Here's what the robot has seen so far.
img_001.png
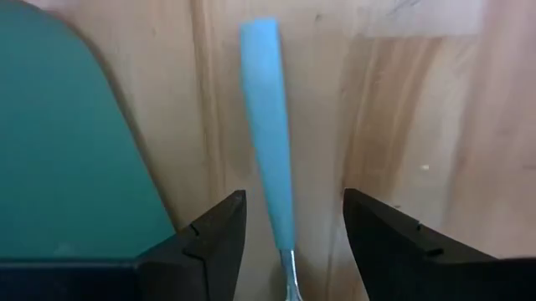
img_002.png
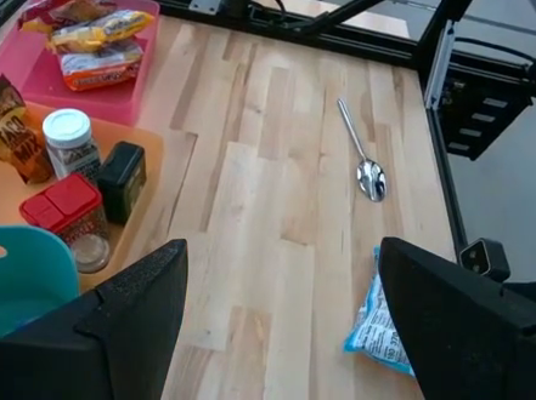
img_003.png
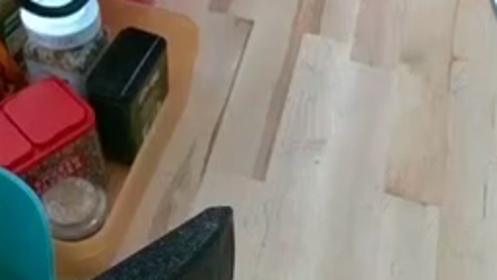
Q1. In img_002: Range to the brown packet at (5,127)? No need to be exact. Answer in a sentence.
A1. I'd say 0.41 metres.

